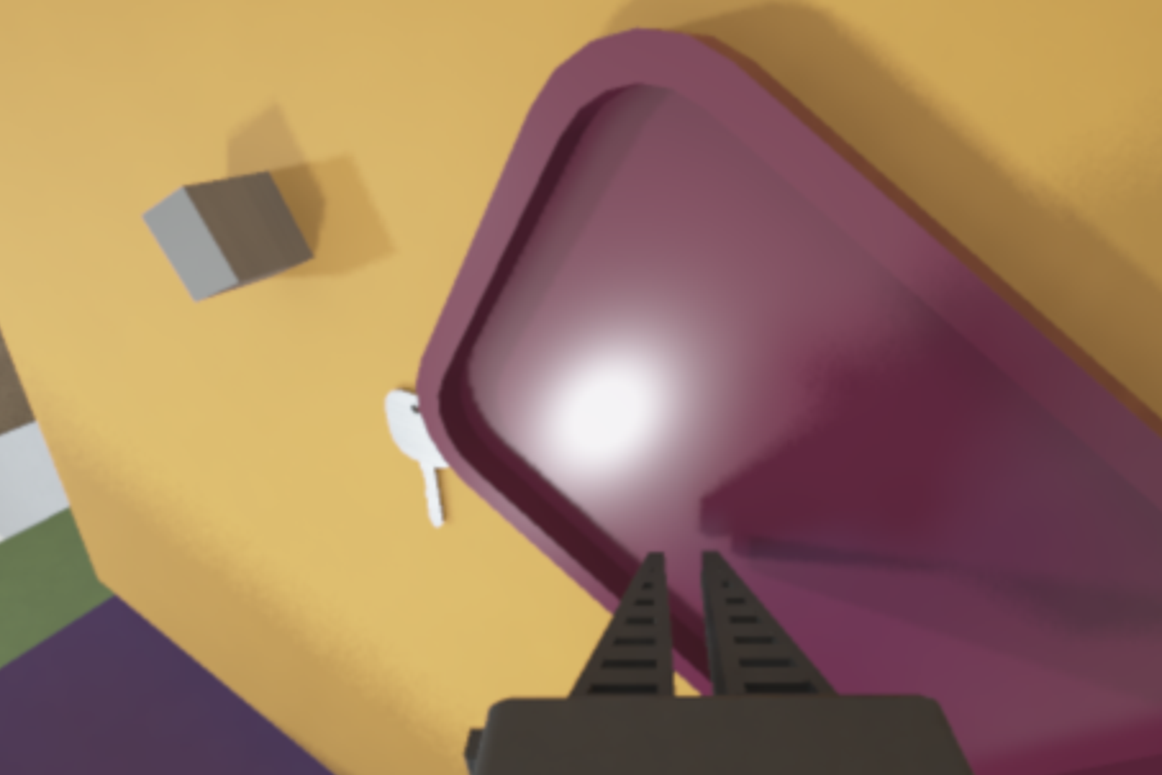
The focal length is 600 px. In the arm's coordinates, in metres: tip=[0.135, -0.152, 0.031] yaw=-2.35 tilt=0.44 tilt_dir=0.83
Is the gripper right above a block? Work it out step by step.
Block: at (227, 234)
Where the gripper would land: (697, 541)
Offset right in the image ≈ -0.130 m
Offset up in the image ≈ 0.077 m
Image right, in the arm's axes = (cos(yaw), sin(yaw)) = (cos(-2.35), sin(-2.35)) = (-0.703, -0.711)
Image up, in the arm's axes = (-sin(yaw), cos(yaw)) = (0.711, -0.703)
Move = offset right × image right + offset up × image up = -0.130 × (-0.703, -0.711) + 0.077 × (0.711, -0.703) = (0.146, 0.038) m
Target = tip + move = (0.135, -0.152) + (0.146, 0.038) = (0.281, -0.114) m
Distance to move = √(0.146² + 0.038²) = 0.151 m
Lined up (within 0.02 m)? 0.151 ≥ 0.02, so no
